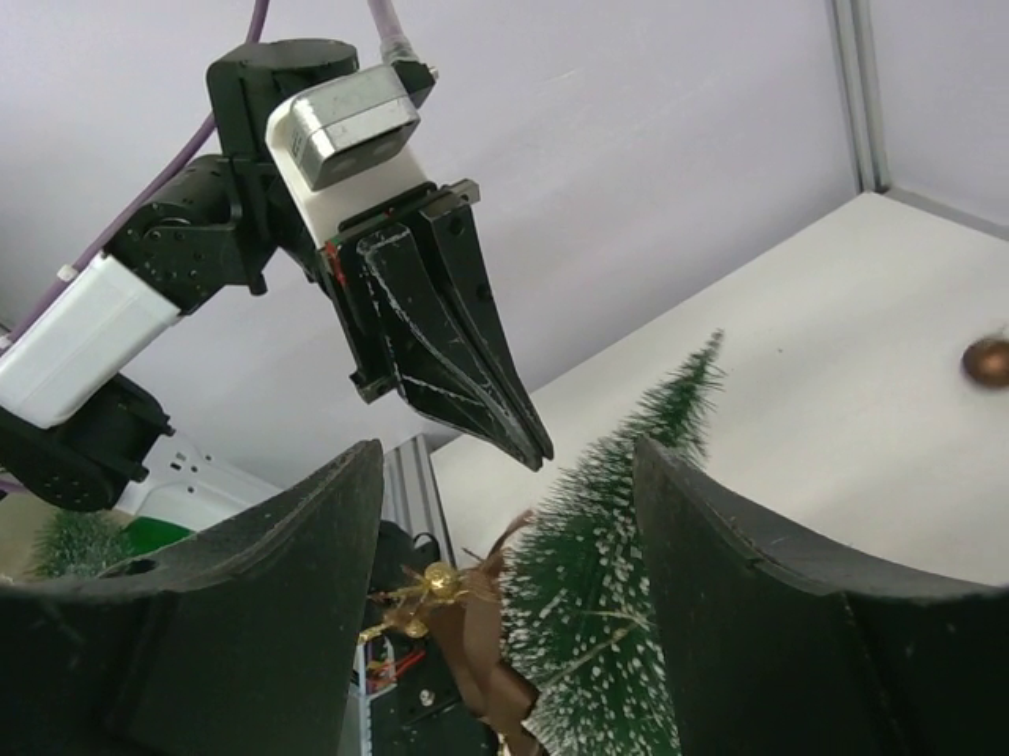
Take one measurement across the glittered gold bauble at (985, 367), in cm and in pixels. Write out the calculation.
Real span ≈ 4.5 cm
Edges: (985, 339), (985, 386)
Span in the image = 386 - 339 = 47 px
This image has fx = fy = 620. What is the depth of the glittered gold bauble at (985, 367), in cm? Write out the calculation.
Depth = focal length × real span / span in the image = 620 × 4.5 / 47 = 59.4 cm
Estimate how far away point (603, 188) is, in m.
0.776
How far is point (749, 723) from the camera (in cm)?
7.7
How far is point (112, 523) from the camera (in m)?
0.778
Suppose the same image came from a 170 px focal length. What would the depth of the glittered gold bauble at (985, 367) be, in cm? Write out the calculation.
Depth = focal length × real span / span in the image = 170 × 4.5 / 47 = 16.3 cm
